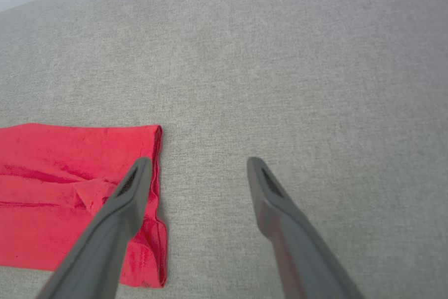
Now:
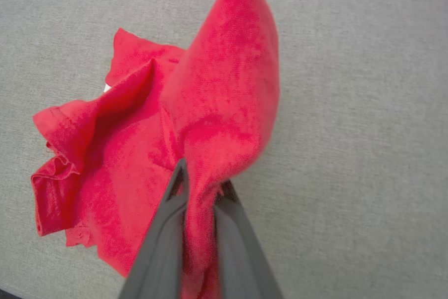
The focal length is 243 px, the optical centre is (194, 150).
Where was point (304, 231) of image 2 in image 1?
[252, 211]
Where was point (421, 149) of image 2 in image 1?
[349, 106]
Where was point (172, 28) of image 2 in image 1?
[108, 59]
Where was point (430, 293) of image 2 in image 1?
[398, 246]
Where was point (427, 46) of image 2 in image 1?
[334, 18]
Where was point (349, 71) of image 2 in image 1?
[266, 56]
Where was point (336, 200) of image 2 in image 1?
[277, 173]
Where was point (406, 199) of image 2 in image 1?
[345, 157]
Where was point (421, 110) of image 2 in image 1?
[340, 73]
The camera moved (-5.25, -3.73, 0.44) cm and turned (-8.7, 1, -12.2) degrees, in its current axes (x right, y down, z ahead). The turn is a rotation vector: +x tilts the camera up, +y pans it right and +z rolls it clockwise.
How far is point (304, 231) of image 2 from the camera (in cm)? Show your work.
Same point in image 1: (252, 211)
Lens distortion: small
With the camera's turn undone = (252, 211) rotated by (8.7, -1, 12.2) degrees = (236, 183)
Shift in x = 236 − 304 = -68 px
Pixels from centre = 236 − 194 = 42 px
Depth = (focal length × move right − pixels from centre × move ahead) ÷ shift = (243 × (-5.25) − 42 × 0.44) ÷ (-68) = (-1275.75 − 18.48) ÷ (-68) = -1294.23 ÷ (-68) = 19.0 cm
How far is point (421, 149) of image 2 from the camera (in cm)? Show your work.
Same point in image 1: (349, 106)
Lens distortion: too large to triangulate
Depth ≈ 19.1 cm
